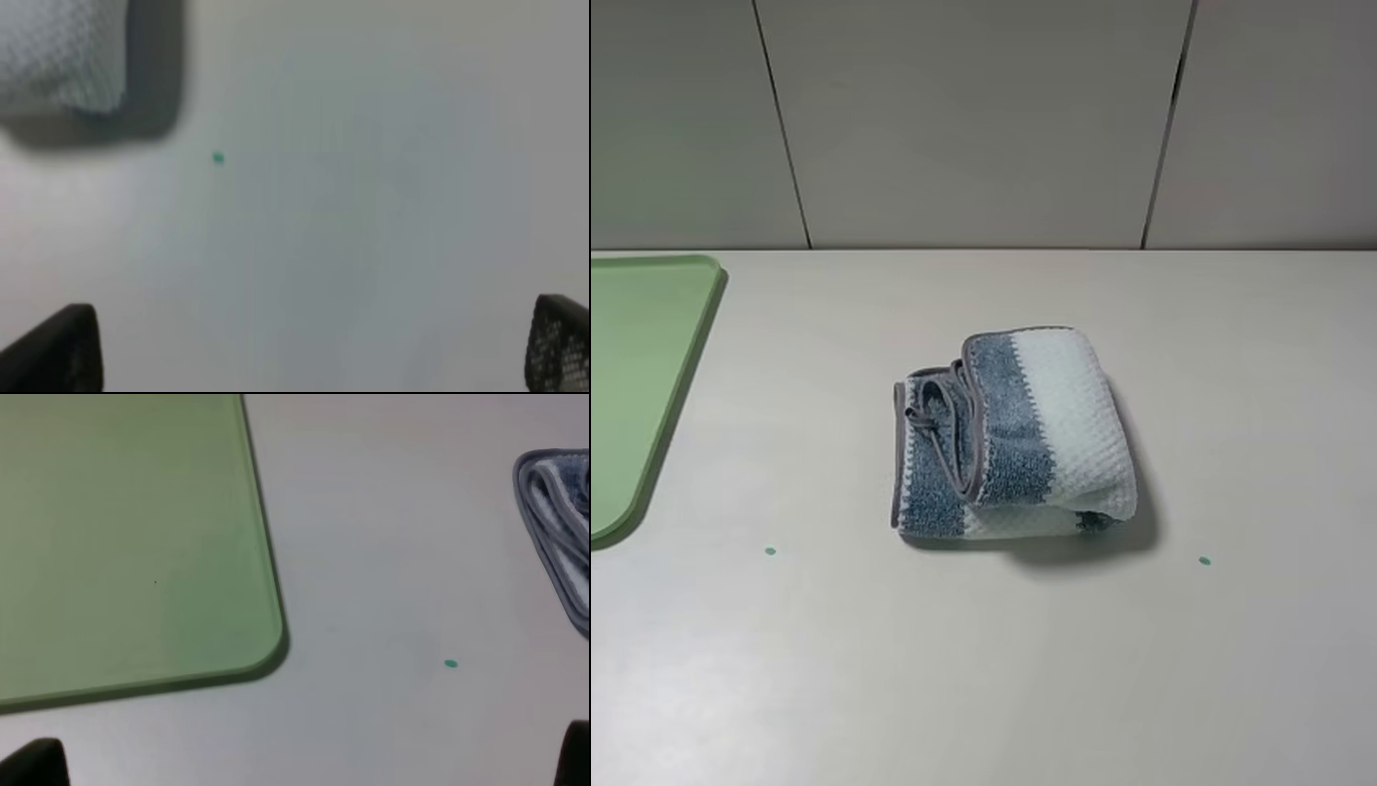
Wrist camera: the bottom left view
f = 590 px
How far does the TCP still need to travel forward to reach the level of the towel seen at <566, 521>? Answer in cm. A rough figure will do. 31 cm.
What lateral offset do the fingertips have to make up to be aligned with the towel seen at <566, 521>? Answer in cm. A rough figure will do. 19 cm right.
